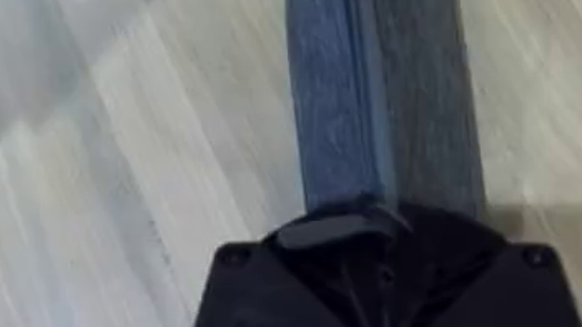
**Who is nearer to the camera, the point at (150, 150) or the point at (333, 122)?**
Looks like the point at (333, 122).

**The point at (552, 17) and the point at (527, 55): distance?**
Just about 22 millimetres.

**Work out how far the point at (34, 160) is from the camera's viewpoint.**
It's roughly 363 millimetres from the lens.

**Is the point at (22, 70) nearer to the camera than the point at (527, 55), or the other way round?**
That's the point at (527, 55).

